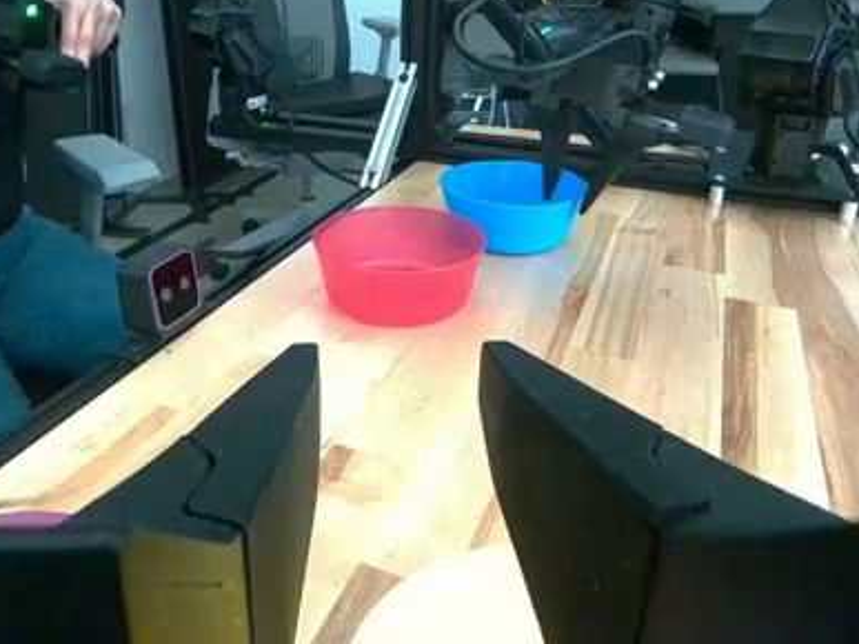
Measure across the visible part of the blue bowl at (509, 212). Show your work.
Physical size ~ 10.0 cm
Edges: (449, 207), (578, 207)
Size in pixels = 578 - 449 = 129 px
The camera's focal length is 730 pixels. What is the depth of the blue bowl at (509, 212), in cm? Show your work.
Distance from the camera = focal length * physical size / size in pixels = 730 * 10.0 / 129 = 56.6 cm
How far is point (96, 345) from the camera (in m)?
0.73
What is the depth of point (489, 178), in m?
0.66
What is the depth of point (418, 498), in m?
0.33
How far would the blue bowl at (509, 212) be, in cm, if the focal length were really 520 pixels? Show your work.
Distance from the camera = focal length * physical size / size in pixels = 520 * 10.0 / 129 = 40.3 cm
